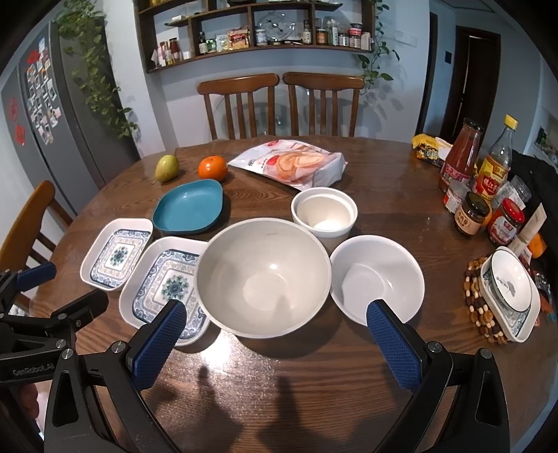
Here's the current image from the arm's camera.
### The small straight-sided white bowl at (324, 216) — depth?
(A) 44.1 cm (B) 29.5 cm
(B) 29.5 cm

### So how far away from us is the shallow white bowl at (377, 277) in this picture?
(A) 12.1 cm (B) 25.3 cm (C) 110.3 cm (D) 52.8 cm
(B) 25.3 cm

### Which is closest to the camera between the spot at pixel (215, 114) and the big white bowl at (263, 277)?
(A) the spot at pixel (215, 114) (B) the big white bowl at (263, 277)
(B) the big white bowl at (263, 277)

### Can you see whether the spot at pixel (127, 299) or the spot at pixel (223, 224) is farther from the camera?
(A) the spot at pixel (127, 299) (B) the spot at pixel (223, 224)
(B) the spot at pixel (223, 224)

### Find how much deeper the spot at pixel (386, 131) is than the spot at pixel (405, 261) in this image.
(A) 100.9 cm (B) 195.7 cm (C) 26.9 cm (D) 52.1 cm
(A) 100.9 cm

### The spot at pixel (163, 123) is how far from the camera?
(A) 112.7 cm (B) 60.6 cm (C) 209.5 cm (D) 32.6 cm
(A) 112.7 cm

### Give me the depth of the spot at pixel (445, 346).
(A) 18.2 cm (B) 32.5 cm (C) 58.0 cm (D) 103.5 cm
(A) 18.2 cm

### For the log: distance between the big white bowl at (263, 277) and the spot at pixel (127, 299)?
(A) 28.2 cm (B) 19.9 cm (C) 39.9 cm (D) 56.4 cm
(B) 19.9 cm

